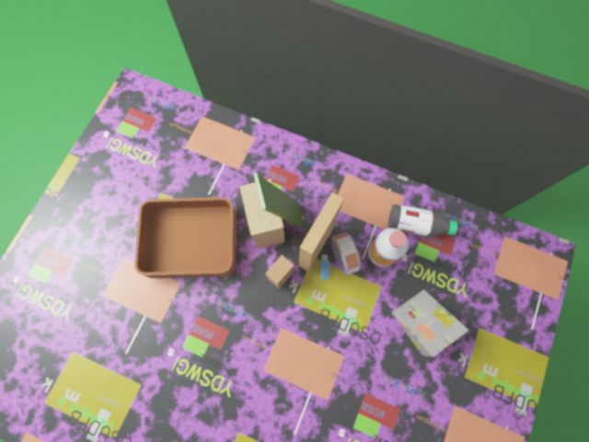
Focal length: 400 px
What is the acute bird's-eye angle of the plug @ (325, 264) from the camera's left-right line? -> 90 degrees
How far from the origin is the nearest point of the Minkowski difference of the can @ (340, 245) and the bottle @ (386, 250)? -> 3.8 centimeters
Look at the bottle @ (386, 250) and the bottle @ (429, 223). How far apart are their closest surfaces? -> 2.0 centimeters
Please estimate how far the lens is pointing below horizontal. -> 74 degrees
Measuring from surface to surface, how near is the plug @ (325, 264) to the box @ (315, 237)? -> 0.9 centimeters
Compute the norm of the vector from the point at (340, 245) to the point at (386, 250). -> 8.9 centimeters
